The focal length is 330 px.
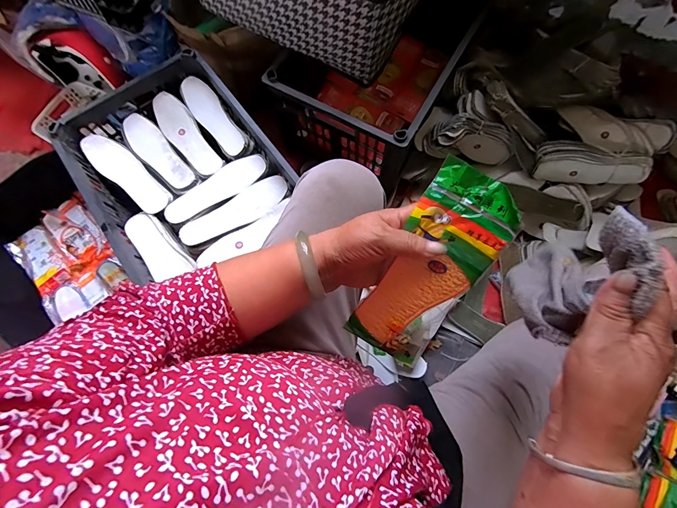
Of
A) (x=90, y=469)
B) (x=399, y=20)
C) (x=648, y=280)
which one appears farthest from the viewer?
(x=399, y=20)

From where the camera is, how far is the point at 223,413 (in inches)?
8.16

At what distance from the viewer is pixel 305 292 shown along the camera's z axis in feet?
1.090

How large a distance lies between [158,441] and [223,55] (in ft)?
2.719

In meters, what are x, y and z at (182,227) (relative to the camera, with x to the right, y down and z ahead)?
(-0.310, -0.052, 0.664)

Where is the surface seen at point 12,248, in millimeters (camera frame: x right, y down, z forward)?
(-815, -14, 833)

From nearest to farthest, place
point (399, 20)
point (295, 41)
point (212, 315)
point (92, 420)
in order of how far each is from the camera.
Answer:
point (92, 420), point (212, 315), point (399, 20), point (295, 41)

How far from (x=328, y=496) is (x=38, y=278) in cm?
95.4

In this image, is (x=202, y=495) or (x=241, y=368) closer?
(x=202, y=495)

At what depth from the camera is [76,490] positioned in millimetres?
146

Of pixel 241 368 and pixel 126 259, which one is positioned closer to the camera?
pixel 241 368

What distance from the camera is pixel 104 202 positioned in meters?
0.662

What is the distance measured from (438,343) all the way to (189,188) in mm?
665

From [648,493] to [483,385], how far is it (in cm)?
22.5

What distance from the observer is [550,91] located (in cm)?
87.8

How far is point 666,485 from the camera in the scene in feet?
1.408

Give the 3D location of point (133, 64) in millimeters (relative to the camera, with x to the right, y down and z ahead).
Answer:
(-524, -485, 853)

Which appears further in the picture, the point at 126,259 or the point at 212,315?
the point at 126,259

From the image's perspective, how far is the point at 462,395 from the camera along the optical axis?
1.602ft

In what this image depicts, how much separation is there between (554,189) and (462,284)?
2.265 ft

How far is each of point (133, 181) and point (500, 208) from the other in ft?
2.355

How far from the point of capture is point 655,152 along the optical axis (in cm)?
78.1

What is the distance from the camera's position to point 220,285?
317mm
